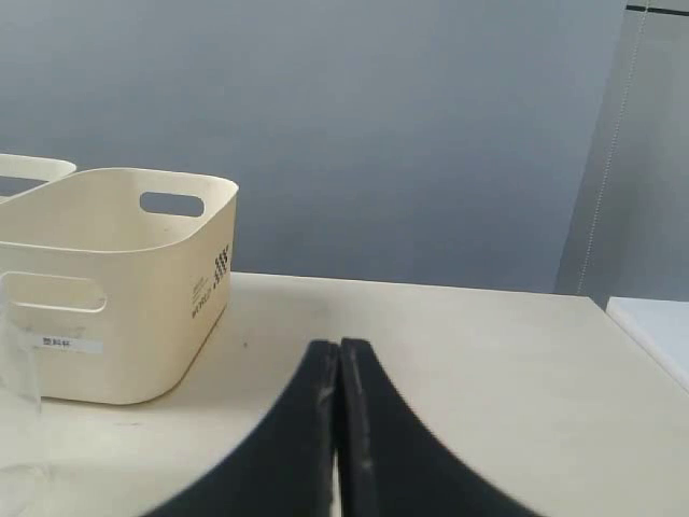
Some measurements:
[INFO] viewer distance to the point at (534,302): 691mm
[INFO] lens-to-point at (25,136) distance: 899mm
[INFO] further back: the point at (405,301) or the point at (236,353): the point at (405,301)
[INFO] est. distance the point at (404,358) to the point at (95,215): 371mm
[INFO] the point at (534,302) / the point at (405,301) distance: 172mm
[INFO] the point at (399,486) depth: 65mm
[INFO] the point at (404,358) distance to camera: 543mm
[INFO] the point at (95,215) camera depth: 592mm
